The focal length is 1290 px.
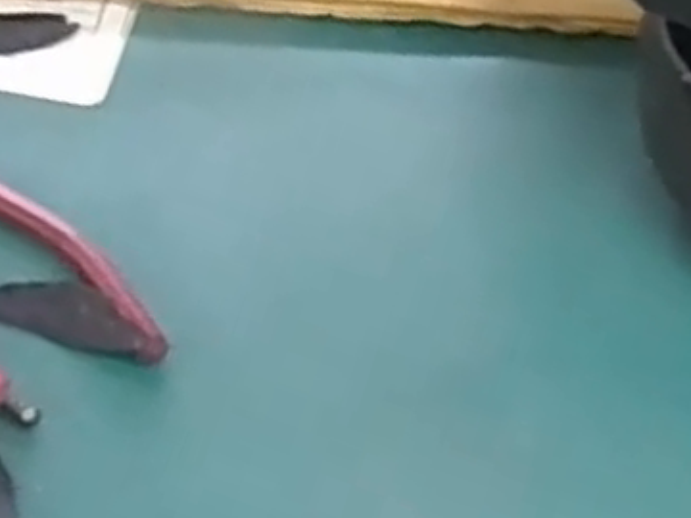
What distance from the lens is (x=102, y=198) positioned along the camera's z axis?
0.422 metres

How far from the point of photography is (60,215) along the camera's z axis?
416mm

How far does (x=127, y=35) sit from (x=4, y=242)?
0.319 feet

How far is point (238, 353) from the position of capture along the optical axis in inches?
15.79

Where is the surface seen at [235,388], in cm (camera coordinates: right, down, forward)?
(-3.4, 3.9, 39.7)

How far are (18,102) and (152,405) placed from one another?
0.124m

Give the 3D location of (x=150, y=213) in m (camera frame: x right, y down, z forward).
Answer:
(-0.063, -0.015, 0.420)

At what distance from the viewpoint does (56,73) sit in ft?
1.486

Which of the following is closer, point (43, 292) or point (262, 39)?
point (43, 292)

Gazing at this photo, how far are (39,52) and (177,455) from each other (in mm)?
160

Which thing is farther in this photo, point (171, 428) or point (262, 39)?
point (262, 39)

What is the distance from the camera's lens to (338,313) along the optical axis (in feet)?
1.354

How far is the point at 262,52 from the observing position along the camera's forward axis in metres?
0.463

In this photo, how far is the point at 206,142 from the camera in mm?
439

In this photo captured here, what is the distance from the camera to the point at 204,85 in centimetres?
45.3

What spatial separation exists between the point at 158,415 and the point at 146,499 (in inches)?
0.97

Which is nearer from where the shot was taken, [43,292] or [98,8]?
[43,292]

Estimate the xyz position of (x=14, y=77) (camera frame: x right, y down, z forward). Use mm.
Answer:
(-117, -64, 451)

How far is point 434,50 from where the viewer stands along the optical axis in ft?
1.533

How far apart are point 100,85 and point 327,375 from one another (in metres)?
0.135

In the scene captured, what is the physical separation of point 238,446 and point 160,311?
0.156 feet
